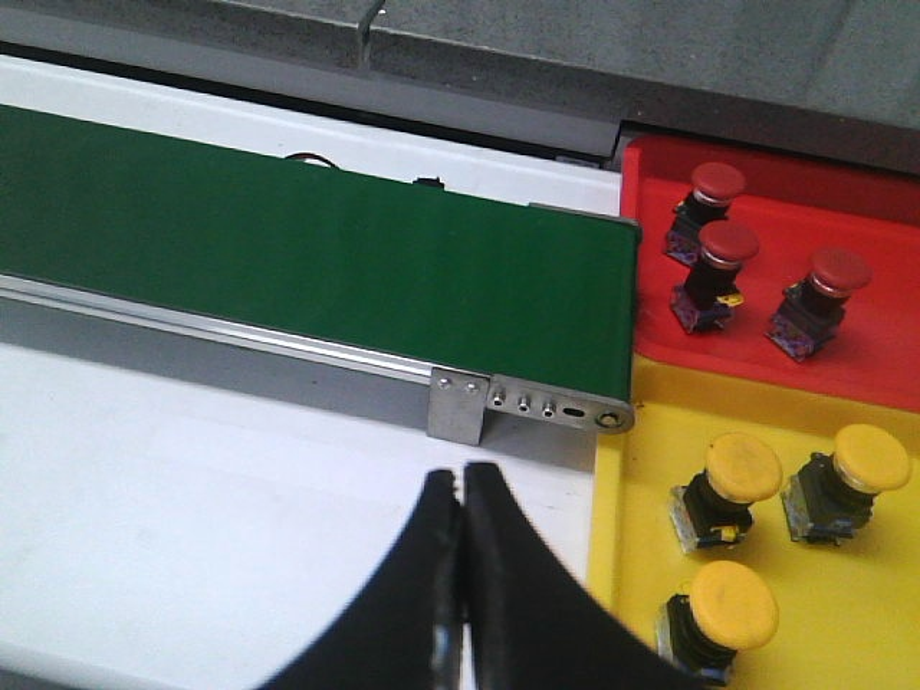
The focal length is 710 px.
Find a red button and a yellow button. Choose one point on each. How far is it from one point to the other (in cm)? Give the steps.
Red button: pixel (720, 180), depth ≈ 50.4 cm
Yellow button: pixel (733, 604), depth ≈ 30.8 cm
Difference across the image ≈ 23.4 cm
Depth difference = 50.4 - 30.8 = 19.6 cm
Straight-line distance = sqrt(difference across the image^2 + depth difference^2) = sqrt(23.4^2 + 19.6^2) = 30.5 cm
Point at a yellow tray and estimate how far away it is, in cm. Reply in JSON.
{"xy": [848, 597], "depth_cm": 39.2}
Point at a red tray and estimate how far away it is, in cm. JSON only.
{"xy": [802, 207], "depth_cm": 61.1}
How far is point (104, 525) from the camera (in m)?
0.390
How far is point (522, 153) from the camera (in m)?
0.646
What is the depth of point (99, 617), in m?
0.359
